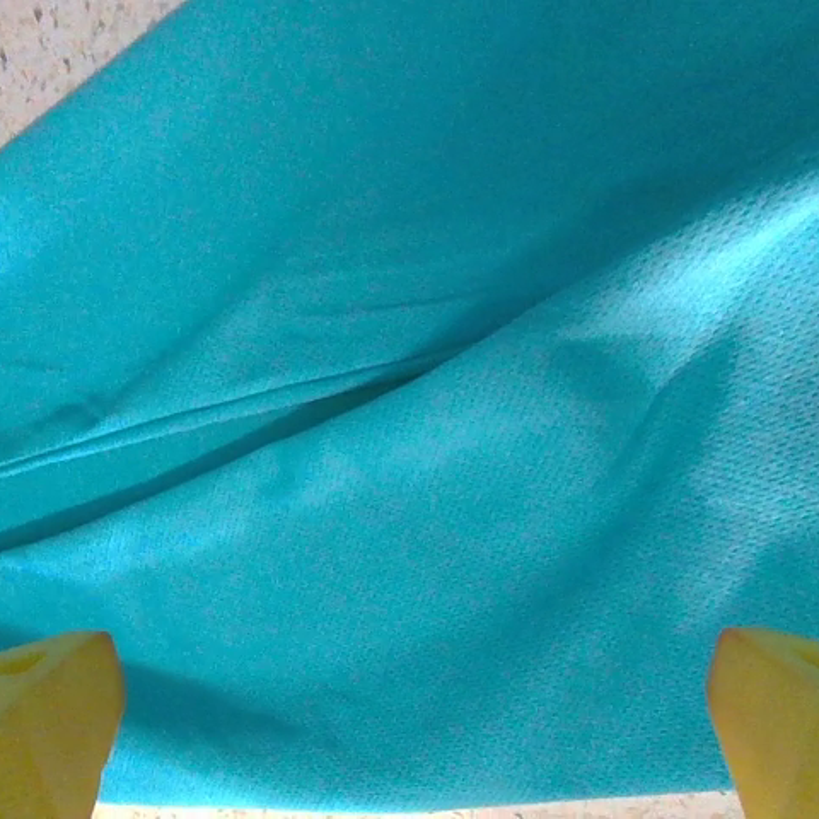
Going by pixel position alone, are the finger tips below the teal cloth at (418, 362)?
Yes.
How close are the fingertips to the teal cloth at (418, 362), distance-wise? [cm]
Measured from the fingertips, the teal cloth at (418, 362) is 8.1 centimeters away.
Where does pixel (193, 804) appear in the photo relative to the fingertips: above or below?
In the photo, pixel (193, 804) is below the fingertips.
